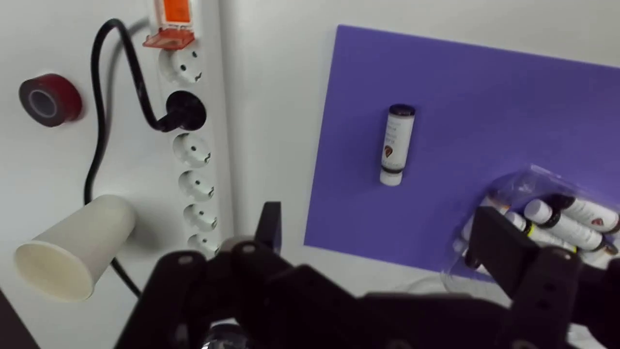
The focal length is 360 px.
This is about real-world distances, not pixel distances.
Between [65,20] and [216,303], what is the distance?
0.371m

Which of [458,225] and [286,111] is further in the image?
[458,225]

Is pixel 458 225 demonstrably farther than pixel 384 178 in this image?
Yes

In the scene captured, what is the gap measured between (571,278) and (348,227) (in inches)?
13.12

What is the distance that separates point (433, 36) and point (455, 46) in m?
0.020

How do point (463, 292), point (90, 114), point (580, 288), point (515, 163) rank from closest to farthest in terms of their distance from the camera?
point (580, 288) → point (515, 163) → point (90, 114) → point (463, 292)

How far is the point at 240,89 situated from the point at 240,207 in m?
0.148

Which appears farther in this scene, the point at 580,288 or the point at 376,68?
the point at 376,68

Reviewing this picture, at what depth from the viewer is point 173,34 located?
0.993 ft

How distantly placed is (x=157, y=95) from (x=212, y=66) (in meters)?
0.088

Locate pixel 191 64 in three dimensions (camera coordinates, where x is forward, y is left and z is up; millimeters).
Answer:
(330, 112, 104)

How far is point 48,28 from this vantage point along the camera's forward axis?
35.5cm

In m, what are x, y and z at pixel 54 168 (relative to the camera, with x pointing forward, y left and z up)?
(0.448, 0.324, 0.009)

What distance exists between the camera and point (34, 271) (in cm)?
39.2

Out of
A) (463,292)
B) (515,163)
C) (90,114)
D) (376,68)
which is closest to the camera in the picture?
(376,68)

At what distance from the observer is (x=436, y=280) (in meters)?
0.450

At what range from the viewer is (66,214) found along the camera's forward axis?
48.6 cm

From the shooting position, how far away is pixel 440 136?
0.353 meters

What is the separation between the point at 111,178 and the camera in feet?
1.460

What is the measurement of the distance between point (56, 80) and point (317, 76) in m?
0.275

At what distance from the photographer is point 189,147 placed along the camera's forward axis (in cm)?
37.7

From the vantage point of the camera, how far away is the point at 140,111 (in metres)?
0.389

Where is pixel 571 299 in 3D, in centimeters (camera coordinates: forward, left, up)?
(8.8, -6.4, -3.0)
